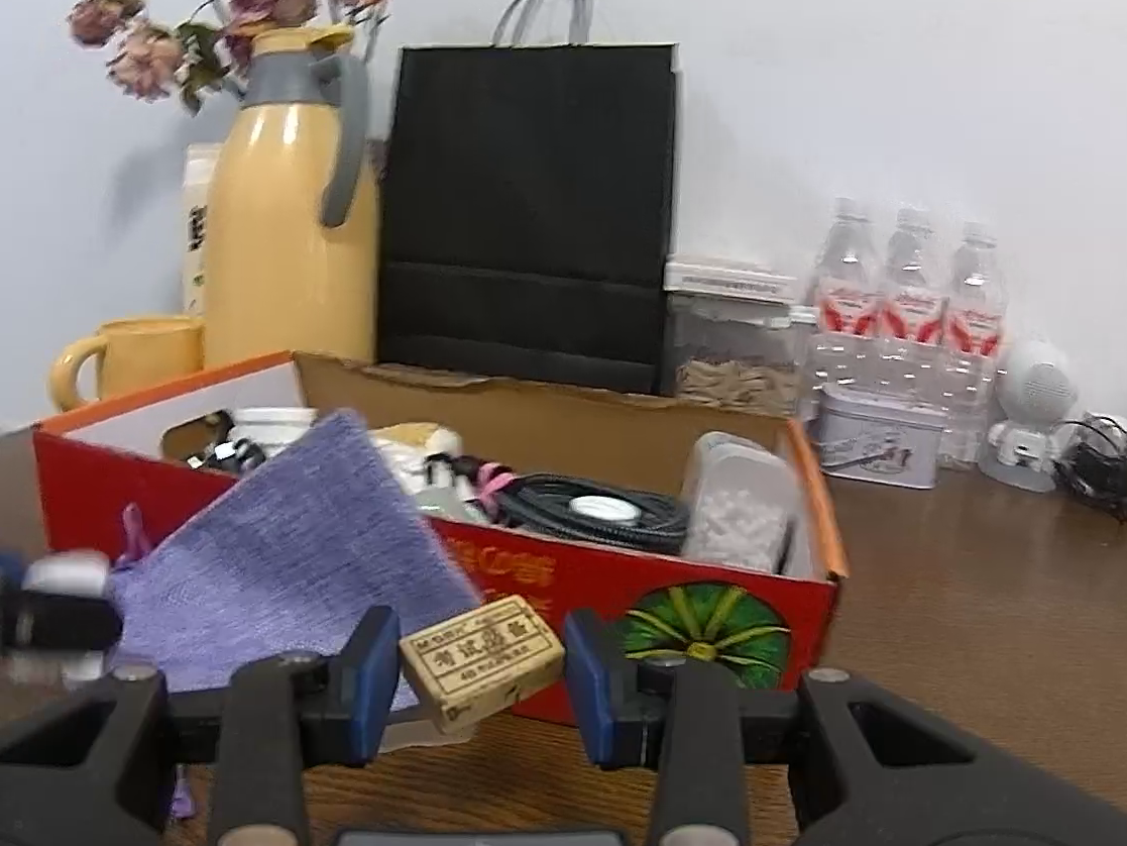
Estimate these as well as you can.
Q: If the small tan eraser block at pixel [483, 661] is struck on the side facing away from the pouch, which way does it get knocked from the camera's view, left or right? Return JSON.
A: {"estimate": "left"}
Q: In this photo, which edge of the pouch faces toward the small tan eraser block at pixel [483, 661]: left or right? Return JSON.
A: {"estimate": "right"}
